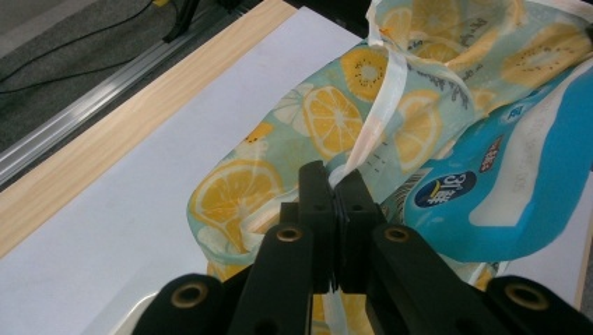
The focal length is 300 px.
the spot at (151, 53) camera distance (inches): 47
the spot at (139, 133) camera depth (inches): 14
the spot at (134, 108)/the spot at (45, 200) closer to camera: spot at (45, 200)
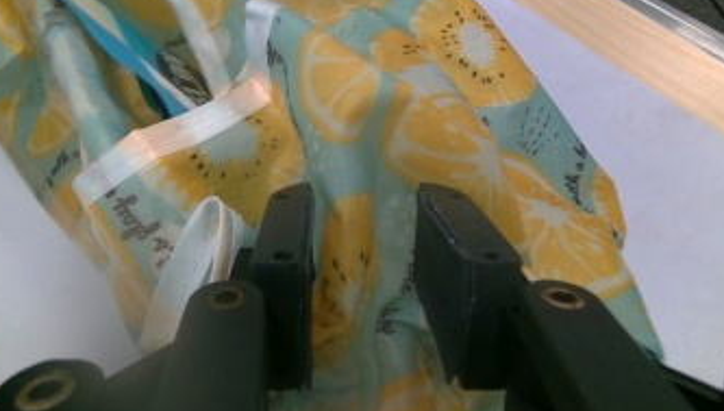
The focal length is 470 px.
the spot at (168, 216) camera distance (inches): 4
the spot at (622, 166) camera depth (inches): 14
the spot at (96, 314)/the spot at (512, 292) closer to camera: spot at (512, 292)
